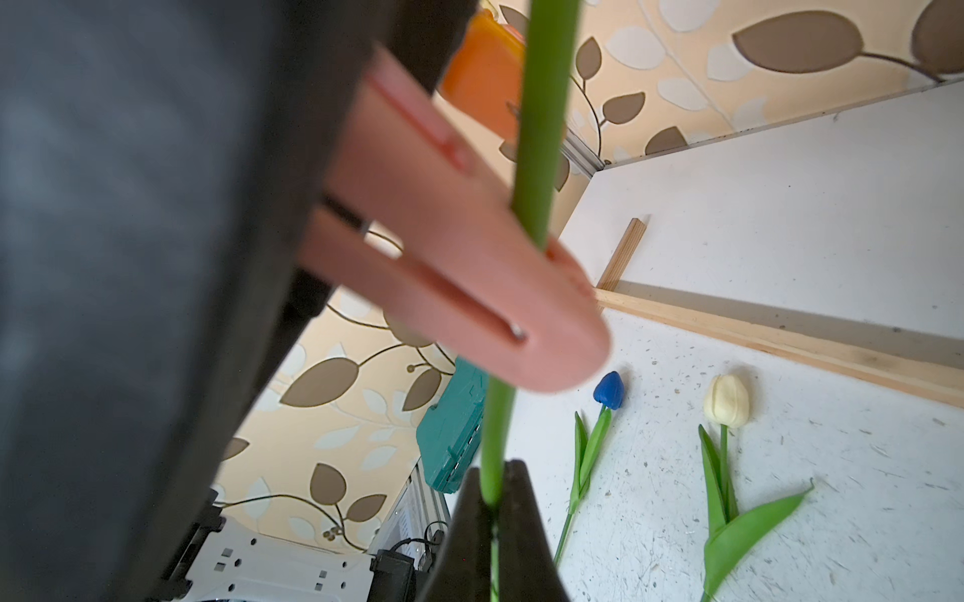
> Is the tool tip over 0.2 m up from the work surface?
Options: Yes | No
Yes
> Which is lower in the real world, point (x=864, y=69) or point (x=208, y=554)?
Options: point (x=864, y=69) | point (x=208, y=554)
point (x=864, y=69)
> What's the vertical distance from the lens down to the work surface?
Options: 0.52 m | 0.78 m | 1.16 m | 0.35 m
0.35 m
